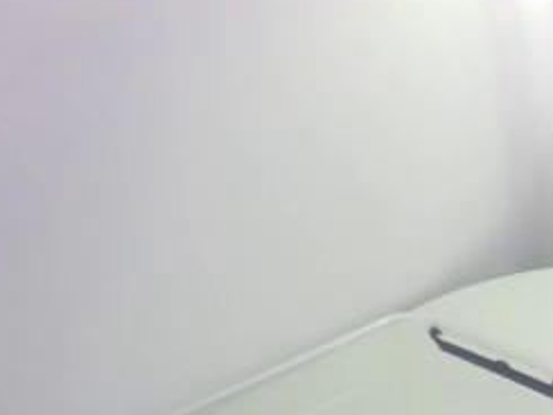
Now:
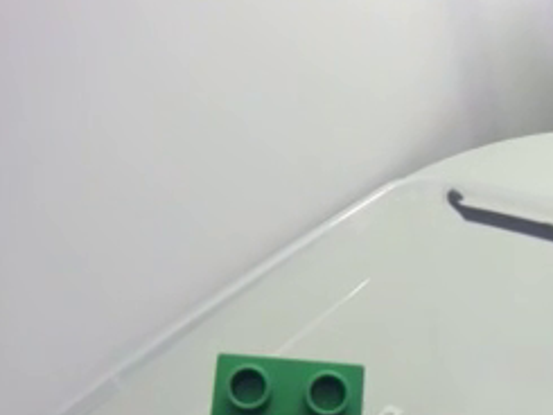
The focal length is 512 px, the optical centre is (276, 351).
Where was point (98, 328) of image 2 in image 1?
[155, 386]
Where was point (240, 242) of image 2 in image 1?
[286, 336]
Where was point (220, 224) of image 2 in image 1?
[271, 318]
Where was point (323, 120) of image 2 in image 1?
[374, 239]
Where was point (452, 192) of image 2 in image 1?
[434, 328]
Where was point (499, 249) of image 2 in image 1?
[463, 376]
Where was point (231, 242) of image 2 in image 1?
[278, 335]
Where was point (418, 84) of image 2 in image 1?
[467, 211]
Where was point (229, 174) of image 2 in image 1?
[285, 277]
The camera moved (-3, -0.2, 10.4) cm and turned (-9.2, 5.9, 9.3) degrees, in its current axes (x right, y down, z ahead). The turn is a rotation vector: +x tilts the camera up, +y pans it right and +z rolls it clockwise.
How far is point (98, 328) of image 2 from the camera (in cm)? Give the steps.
Same point in image 1: (155, 386)
Lens distortion: too large to triangulate
Estimated depth ~ 50.5 cm
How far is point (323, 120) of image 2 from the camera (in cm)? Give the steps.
Same point in image 1: (374, 239)
Lens distortion: too large to triangulate
Estimated depth ~ 63.3 cm
